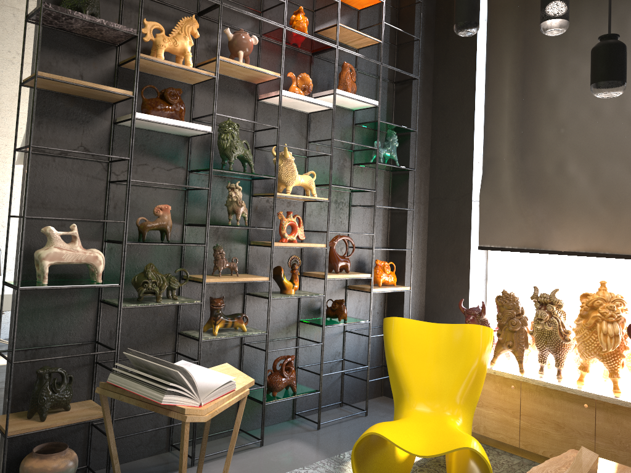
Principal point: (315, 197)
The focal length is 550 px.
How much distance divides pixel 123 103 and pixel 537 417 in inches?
125

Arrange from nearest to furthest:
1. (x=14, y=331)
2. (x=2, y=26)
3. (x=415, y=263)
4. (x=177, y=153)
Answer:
(x=14, y=331) < (x=2, y=26) < (x=177, y=153) < (x=415, y=263)

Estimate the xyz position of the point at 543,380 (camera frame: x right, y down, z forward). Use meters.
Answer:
(1.41, 1.14, 3.38)

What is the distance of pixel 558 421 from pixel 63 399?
2.83 metres

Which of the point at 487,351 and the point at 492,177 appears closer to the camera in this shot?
the point at 487,351

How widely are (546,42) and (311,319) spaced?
2.77 meters

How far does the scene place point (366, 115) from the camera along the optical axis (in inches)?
181

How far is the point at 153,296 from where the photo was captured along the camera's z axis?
3.27 m

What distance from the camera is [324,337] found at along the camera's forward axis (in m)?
3.85

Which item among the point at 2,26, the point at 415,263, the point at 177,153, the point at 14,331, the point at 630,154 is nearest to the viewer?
the point at 14,331

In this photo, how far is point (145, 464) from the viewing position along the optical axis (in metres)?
3.14

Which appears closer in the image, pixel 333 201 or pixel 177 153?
pixel 177 153

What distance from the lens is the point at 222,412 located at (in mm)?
3588

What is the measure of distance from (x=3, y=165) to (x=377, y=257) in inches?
115

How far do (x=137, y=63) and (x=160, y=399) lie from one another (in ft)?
5.65

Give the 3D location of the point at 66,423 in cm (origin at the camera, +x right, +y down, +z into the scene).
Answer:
(-122, 111, 267)

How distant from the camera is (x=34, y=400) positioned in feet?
8.69

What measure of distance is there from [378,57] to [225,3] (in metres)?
1.76

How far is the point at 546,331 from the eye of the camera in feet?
11.2

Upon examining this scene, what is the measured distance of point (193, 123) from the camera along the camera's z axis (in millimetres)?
3172

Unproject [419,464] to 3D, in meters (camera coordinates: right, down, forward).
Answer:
(0.63, 1.62, 3.31)

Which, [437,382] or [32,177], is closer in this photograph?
[32,177]

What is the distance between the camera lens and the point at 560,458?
2736mm
